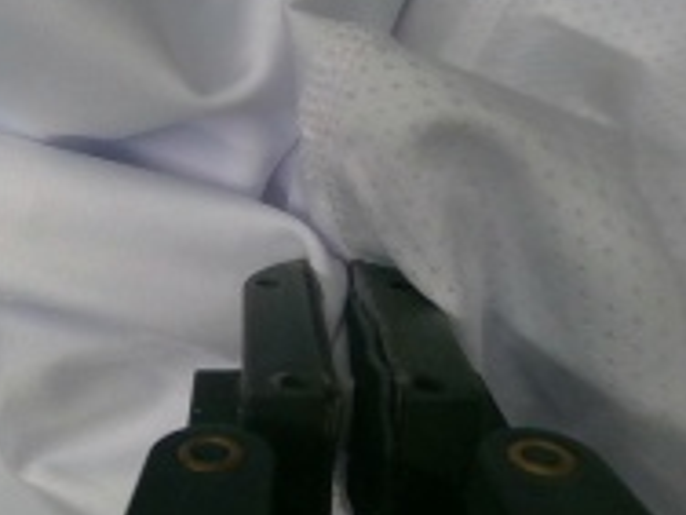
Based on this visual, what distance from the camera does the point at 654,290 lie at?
0.286ft

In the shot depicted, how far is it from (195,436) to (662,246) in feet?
0.178

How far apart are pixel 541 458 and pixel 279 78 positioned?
68 millimetres

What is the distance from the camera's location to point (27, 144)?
4.25 inches

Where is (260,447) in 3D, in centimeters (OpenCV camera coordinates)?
(-0.7, 1.6, 6.8)

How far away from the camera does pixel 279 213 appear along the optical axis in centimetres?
10.6

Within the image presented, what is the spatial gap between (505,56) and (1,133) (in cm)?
7.3

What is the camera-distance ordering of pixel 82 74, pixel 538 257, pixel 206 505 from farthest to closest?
pixel 82 74, pixel 538 257, pixel 206 505

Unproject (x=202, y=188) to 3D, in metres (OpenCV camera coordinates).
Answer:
(-0.020, -0.010, 0.109)

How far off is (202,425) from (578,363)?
1.65 inches

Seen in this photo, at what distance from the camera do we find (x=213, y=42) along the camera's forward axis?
12.3cm

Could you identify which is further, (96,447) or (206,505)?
(96,447)

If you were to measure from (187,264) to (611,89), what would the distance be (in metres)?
0.058

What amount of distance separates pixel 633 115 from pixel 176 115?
0.204 ft

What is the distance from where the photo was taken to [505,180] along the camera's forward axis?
0.304 feet

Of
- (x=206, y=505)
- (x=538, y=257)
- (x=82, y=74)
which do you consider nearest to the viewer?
(x=206, y=505)

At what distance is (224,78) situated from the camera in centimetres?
11.8

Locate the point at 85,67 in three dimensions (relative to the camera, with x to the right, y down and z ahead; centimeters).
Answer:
(-3.8, -2.8, 11.4)

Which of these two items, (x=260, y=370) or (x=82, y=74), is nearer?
(x=260, y=370)

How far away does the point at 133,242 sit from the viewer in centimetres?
10.5

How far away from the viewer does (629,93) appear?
101 mm

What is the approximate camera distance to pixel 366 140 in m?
0.095

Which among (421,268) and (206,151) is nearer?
(421,268)
